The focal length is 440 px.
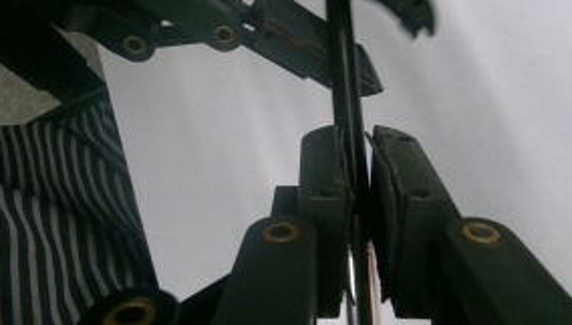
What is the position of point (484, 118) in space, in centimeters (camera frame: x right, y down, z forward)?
(9.4, -2.1, 20.0)

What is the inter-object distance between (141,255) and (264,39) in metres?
0.228

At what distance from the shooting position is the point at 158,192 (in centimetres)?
23.4

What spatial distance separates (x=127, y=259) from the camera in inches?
11.62

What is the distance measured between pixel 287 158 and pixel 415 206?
149 millimetres

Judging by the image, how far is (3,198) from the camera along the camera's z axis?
1.014 ft

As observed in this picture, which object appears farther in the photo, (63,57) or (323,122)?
(63,57)

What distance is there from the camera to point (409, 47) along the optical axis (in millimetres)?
215

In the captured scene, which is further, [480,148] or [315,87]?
[315,87]

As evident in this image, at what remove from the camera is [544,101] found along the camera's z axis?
195 millimetres

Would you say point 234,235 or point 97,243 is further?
point 97,243

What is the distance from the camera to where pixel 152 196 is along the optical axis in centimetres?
23.4

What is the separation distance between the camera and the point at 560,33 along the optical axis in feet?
0.650

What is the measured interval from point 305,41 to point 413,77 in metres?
0.115

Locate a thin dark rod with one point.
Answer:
(345, 87)

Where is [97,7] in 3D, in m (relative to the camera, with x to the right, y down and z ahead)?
(-0.046, -0.038, 0.109)

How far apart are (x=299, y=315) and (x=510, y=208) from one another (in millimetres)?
169

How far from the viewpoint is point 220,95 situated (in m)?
0.235
